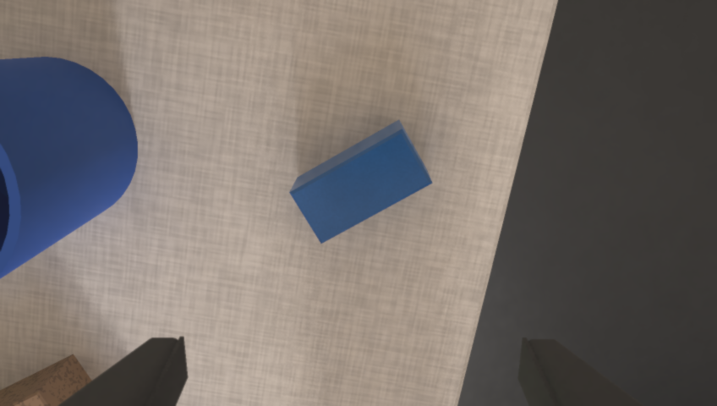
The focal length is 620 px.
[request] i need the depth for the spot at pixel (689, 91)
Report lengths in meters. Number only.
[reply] 1.071
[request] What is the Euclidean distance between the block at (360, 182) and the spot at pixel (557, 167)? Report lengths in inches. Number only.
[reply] 38.0
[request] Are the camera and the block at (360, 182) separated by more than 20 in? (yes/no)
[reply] no
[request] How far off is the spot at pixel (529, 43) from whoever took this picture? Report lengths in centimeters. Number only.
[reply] 22.9
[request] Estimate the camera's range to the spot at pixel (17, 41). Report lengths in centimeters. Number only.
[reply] 23.2
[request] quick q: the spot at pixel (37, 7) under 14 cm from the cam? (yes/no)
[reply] no
